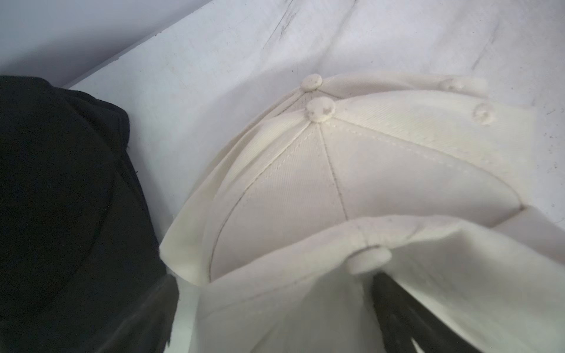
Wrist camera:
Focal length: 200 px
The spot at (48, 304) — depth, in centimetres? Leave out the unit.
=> 15.3
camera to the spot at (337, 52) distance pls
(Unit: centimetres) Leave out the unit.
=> 18.7
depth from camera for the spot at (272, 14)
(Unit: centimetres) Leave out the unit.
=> 20.0
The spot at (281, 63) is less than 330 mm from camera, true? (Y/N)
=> Y
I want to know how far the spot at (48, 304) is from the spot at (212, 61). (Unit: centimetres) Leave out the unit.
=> 23.6
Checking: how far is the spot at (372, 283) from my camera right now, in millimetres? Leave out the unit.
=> 81
